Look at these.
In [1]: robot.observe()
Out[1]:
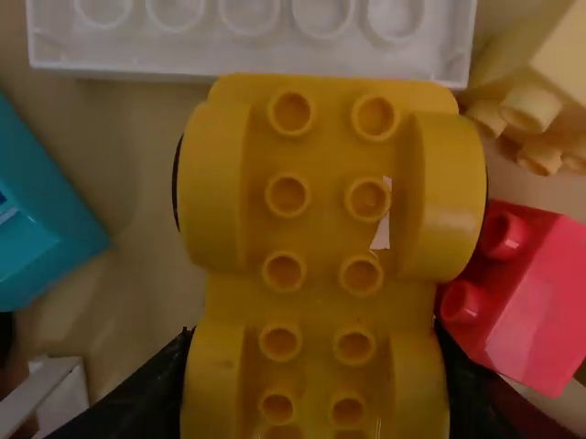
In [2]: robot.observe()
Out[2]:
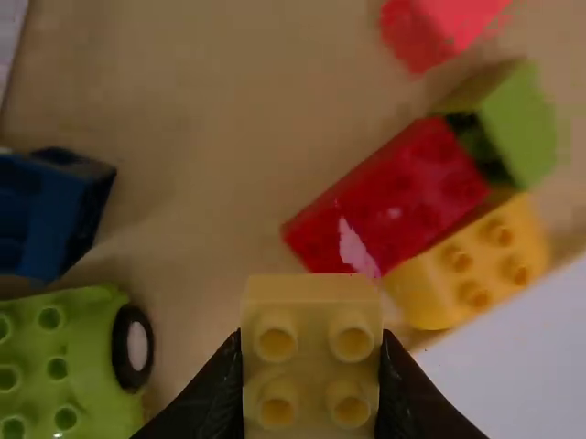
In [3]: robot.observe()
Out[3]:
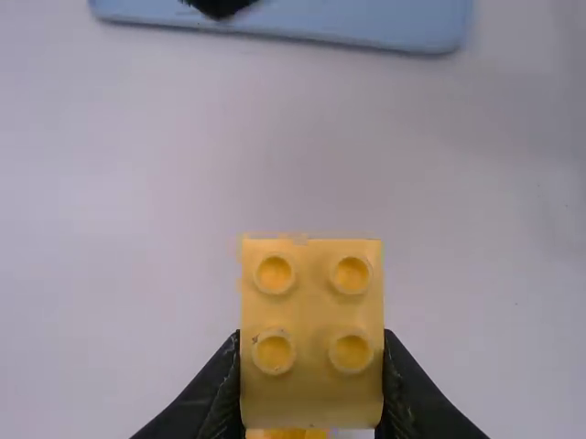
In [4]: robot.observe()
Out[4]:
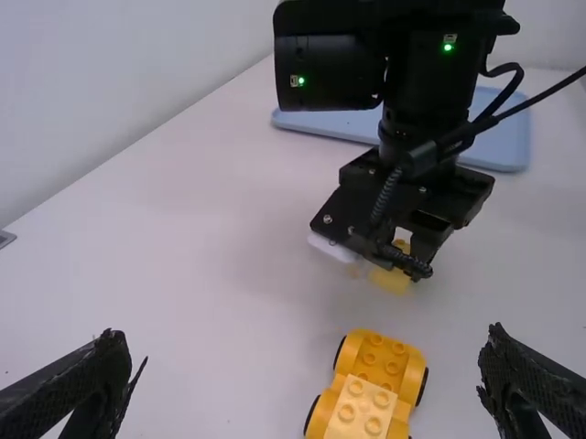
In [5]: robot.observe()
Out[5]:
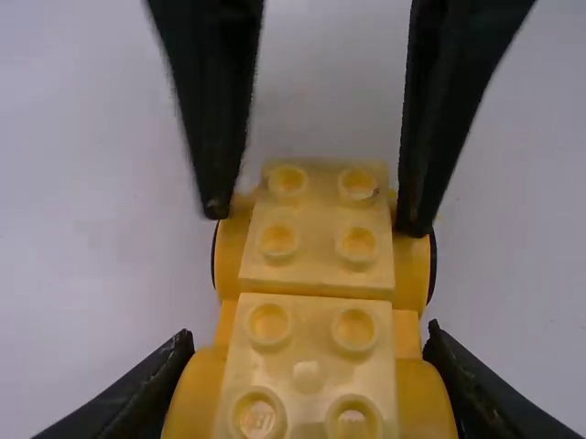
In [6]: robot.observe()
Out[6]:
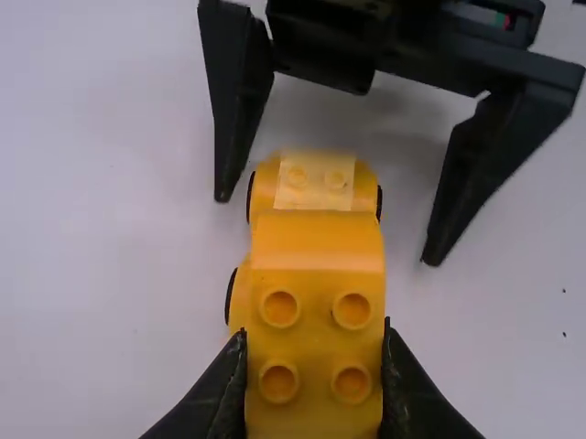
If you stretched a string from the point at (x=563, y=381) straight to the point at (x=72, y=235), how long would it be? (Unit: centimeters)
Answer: 24.2 centimetres
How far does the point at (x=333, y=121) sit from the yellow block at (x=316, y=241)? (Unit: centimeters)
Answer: 13.5 centimetres
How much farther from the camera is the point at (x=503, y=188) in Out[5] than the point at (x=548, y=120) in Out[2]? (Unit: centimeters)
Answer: 2.7 centimetres
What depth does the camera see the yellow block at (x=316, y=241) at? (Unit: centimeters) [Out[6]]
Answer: 8.7 centimetres
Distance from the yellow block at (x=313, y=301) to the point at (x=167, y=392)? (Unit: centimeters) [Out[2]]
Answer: 10.2 centimetres
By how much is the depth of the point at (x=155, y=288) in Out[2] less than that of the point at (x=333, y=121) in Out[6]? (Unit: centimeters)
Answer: 6.8 centimetres
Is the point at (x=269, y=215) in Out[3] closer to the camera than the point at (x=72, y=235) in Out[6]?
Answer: Nope
